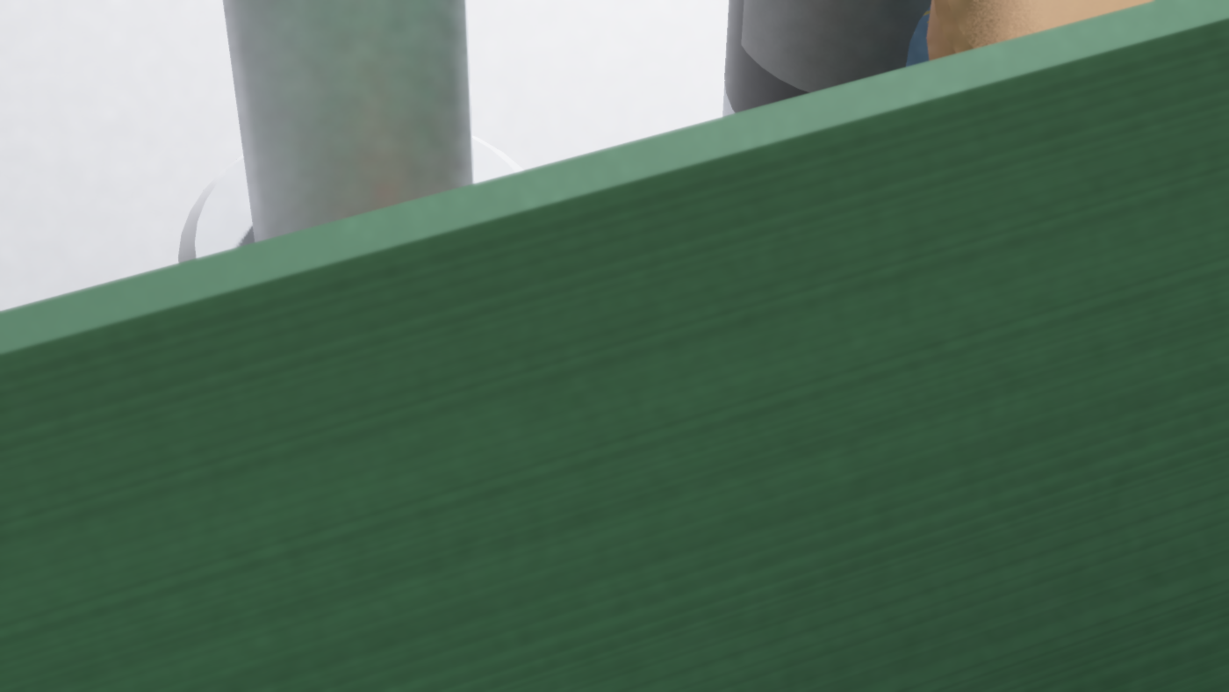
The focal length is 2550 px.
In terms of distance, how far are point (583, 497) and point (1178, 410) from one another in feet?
0.32

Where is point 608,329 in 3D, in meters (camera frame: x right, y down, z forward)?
(-0.001, -0.002, 0.314)

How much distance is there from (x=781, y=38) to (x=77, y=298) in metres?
0.28

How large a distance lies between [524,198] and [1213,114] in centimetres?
9.6

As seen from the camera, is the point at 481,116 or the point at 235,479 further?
the point at 481,116

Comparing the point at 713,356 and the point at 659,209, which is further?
the point at 713,356

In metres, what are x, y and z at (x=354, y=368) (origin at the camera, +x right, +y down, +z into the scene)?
(-0.031, 0.003, 0.301)

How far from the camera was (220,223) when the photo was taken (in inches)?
21.67

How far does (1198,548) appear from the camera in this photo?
16.14 inches

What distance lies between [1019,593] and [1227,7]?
0.375 ft

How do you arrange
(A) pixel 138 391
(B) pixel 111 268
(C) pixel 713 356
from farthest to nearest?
(B) pixel 111 268 → (C) pixel 713 356 → (A) pixel 138 391

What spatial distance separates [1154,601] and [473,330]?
0.16 m

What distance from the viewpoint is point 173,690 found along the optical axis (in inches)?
13.09

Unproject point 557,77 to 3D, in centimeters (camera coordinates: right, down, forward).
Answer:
(-1.4, -6.7, 63.5)

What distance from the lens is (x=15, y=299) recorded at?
582 mm

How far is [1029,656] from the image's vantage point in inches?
16.30

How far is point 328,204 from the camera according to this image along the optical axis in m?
0.51

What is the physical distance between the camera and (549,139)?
0.62 m

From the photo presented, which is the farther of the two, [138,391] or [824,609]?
[824,609]

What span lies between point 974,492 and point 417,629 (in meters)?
0.09

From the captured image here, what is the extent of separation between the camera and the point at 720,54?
0.64 m

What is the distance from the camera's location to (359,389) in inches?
11.98

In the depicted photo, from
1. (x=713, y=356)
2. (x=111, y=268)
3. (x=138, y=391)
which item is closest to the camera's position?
(x=138, y=391)
